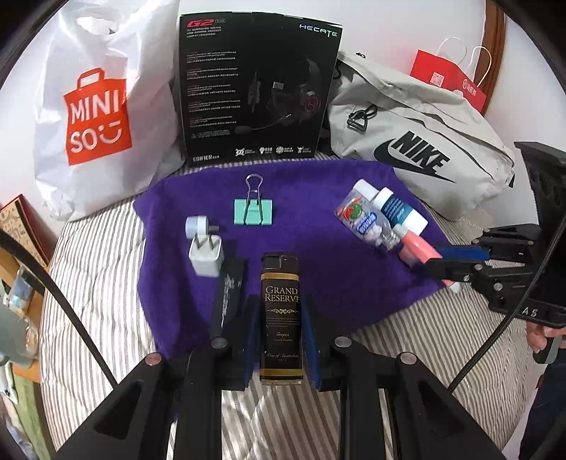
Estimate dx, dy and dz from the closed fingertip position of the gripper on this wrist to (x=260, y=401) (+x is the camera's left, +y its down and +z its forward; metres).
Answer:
(0.015, 0.088, 0.008)

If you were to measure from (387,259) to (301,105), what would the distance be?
23.9 cm

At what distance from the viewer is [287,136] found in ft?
0.99

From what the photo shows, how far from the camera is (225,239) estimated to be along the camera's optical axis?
0.727 feet

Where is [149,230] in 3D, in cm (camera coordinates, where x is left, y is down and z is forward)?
(12.6, -1.5, 18.3)

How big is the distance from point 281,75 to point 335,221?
20.7cm

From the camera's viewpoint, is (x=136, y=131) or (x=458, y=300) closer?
(x=136, y=131)

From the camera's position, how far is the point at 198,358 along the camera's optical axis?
67 millimetres

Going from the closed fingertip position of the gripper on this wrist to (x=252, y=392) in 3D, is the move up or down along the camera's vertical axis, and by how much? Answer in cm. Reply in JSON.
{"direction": "down", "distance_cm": 8.1}

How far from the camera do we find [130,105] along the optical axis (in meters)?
0.14

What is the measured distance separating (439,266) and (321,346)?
13.1 centimetres

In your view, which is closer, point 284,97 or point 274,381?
point 274,381

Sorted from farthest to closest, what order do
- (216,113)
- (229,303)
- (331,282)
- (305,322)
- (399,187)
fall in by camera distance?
1. (399,187)
2. (216,113)
3. (331,282)
4. (229,303)
5. (305,322)

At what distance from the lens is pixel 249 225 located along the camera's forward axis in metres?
0.23

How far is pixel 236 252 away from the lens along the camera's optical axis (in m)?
0.21

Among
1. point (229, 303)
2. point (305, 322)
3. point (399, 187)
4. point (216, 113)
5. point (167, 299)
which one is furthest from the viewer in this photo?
point (399, 187)

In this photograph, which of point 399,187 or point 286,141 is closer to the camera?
point 399,187

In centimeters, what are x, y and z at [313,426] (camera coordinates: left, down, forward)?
(-2.7, 14.5, 12.8)

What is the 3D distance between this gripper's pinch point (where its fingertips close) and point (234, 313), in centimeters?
5.5

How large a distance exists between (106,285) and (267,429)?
0.21m

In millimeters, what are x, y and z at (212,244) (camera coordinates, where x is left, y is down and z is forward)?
(58, -1, 181)

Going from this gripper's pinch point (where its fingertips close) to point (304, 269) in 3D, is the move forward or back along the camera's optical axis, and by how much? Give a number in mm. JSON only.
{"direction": "forward", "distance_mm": 80}

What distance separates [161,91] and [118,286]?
21.9 centimetres

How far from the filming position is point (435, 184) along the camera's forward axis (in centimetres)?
27.4

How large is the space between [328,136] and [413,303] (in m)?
0.31

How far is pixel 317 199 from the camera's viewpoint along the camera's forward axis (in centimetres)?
27.4

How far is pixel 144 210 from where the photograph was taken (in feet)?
0.66
